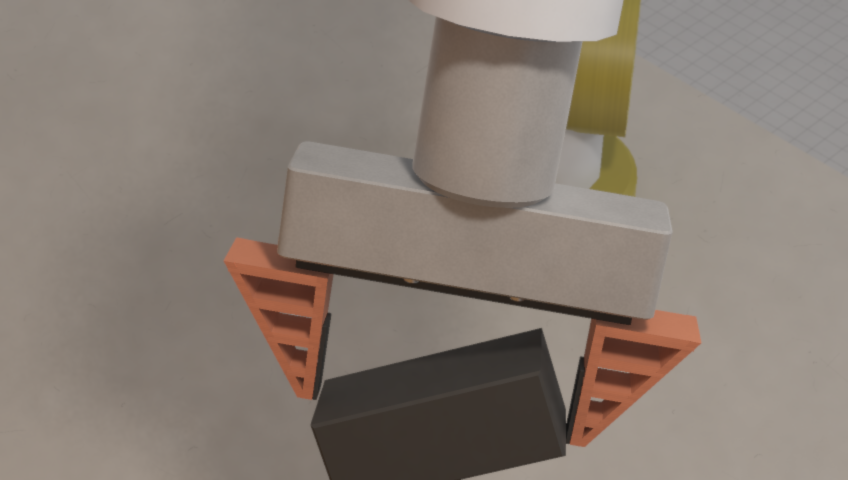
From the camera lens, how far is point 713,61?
2.561m

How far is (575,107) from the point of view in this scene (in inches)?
36.79

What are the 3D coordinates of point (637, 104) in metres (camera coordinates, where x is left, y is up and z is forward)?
(-0.148, 0.094, 1.122)

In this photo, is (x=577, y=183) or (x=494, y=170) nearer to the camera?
(x=494, y=170)

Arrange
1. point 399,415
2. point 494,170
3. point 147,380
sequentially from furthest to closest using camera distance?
point 147,380
point 399,415
point 494,170

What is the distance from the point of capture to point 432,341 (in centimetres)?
96.5

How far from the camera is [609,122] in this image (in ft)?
3.087

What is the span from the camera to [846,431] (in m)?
0.914

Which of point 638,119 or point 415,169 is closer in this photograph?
point 415,169

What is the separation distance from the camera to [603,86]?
924mm

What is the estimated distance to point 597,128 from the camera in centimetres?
94.8

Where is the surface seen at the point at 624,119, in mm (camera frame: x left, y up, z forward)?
(-116, 70, 936)

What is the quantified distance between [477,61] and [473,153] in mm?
28

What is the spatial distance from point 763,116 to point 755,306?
1530 mm

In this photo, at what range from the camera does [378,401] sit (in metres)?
0.529

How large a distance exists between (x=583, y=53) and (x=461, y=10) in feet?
1.528

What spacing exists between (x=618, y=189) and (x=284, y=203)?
0.529 metres

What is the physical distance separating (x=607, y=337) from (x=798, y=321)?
0.469 metres

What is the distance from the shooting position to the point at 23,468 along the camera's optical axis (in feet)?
2.951

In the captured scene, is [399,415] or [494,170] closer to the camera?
[494,170]

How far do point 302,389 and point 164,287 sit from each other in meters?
0.478

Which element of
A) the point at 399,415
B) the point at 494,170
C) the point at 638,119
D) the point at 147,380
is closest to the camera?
the point at 494,170

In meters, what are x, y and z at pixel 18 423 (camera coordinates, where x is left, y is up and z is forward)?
(0.231, -0.105, 0.923)
